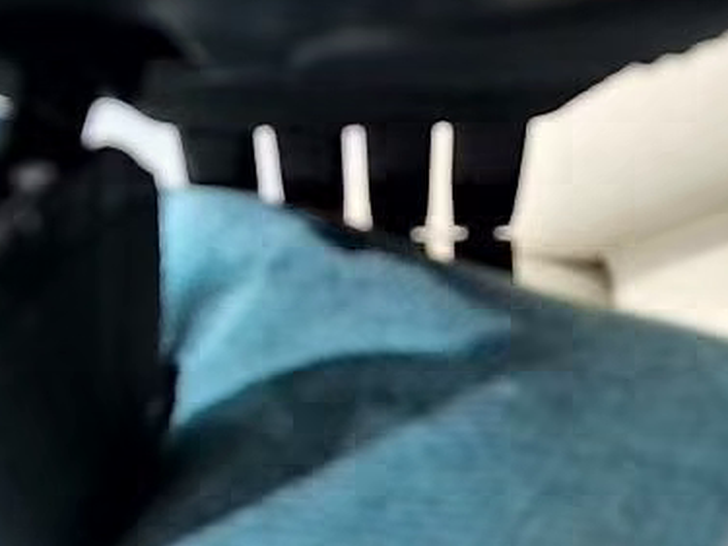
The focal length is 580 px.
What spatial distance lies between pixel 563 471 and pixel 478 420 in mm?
11

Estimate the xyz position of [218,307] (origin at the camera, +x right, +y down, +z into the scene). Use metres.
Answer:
(-0.022, 0.005, 0.090)

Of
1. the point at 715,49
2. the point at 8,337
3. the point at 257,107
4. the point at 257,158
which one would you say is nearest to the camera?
the point at 8,337

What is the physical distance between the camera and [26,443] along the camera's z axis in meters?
0.066

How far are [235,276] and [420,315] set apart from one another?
0.030 metres

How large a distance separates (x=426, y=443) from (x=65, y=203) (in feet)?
0.159

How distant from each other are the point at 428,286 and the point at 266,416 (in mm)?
28

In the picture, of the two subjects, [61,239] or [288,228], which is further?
[288,228]

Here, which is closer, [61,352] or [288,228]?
[61,352]

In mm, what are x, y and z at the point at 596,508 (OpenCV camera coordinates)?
(25, 25, 64)

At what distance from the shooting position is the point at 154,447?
83 mm

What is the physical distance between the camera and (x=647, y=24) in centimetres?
6.0

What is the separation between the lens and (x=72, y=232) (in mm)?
63

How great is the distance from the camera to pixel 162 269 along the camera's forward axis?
0.250 ft

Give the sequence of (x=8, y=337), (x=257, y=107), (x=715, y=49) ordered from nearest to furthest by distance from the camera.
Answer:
(x=8, y=337)
(x=257, y=107)
(x=715, y=49)

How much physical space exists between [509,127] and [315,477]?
65mm

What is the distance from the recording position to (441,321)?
79mm

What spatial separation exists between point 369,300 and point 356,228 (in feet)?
0.064

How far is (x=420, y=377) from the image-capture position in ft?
0.251

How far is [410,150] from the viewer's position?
0.347 ft

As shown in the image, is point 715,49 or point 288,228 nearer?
point 288,228

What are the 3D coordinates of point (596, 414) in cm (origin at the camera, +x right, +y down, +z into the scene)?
(2.7, 1.6, 6.8)

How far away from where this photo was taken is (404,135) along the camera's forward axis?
0.103 m
